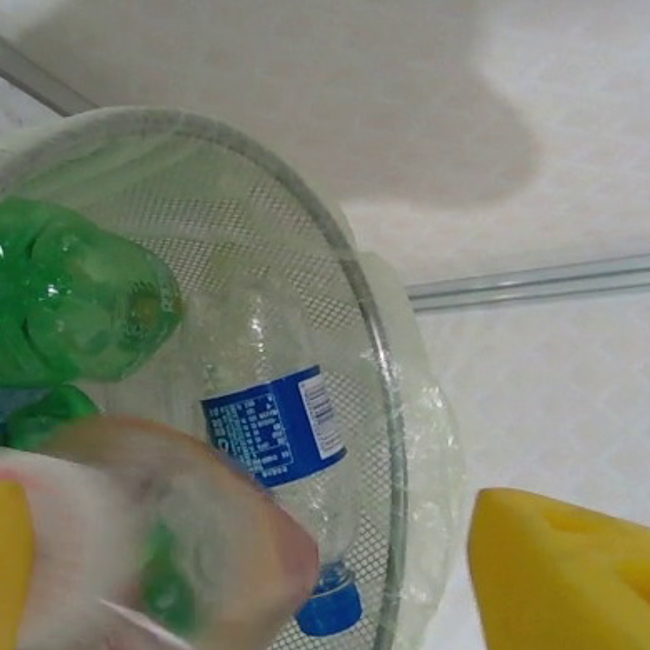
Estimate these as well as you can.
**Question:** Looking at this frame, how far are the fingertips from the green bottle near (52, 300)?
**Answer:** around 12.1 centimetres

